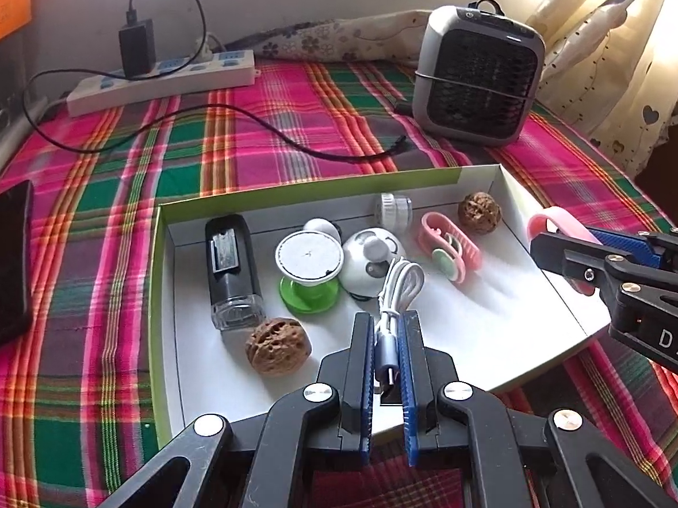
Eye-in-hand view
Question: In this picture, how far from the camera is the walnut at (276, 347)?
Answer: It's about 0.141 metres away.

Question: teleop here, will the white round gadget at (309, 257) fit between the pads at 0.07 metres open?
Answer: Yes.

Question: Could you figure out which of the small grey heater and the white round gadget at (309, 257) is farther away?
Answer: The more distant is the small grey heater.

